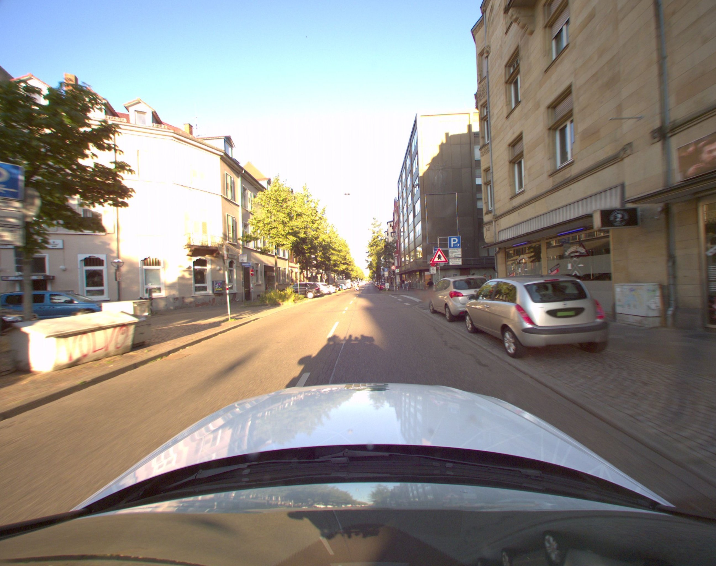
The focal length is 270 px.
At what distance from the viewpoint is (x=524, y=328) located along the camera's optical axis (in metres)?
4.80

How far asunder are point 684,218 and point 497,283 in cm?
441

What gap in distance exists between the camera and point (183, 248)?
20806 millimetres

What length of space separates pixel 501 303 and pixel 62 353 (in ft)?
27.4

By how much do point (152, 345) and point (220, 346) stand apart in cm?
169

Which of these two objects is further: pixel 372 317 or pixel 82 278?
pixel 82 278

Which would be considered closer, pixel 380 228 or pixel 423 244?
pixel 423 244

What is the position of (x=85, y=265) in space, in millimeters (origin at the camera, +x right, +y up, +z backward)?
(-19185, 1101, -18492)

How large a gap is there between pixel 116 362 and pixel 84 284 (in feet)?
63.6

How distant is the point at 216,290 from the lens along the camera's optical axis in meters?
22.4

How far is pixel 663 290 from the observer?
6.35 metres

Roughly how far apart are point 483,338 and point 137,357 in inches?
312

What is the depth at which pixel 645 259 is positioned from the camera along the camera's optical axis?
265 inches

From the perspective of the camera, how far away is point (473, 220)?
34.5 meters

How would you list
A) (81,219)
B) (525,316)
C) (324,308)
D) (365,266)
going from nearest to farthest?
(525,316) → (81,219) → (324,308) → (365,266)

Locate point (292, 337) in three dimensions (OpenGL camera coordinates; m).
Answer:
(-2.00, -1.57, -7.57)

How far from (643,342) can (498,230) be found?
33.0 feet

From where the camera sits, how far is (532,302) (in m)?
4.90

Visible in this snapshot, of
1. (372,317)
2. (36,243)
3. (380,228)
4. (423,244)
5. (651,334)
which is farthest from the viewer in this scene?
(380,228)

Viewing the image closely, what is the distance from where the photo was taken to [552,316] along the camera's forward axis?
4.75 m

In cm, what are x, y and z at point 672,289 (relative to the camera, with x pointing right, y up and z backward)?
(718, -18, -622)

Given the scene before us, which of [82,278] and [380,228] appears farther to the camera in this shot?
[380,228]

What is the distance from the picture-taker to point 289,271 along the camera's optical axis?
42.7 meters
